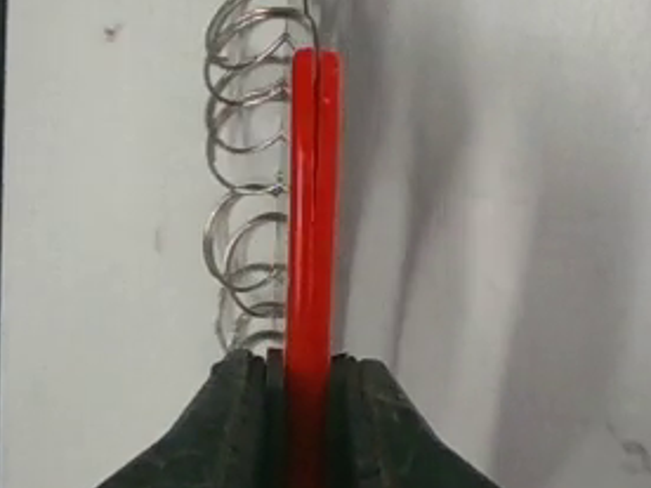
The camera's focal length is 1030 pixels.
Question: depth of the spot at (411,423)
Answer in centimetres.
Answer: approx. 11.3 centimetres

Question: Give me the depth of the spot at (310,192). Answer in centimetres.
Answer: approx. 12.9 centimetres

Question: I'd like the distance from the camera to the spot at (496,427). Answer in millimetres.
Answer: approx. 204 millimetres

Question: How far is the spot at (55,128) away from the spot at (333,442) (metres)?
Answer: approx. 0.161 metres

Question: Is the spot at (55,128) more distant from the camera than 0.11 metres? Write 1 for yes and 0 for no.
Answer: 1

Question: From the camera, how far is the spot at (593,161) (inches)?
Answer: approx. 7.3 inches

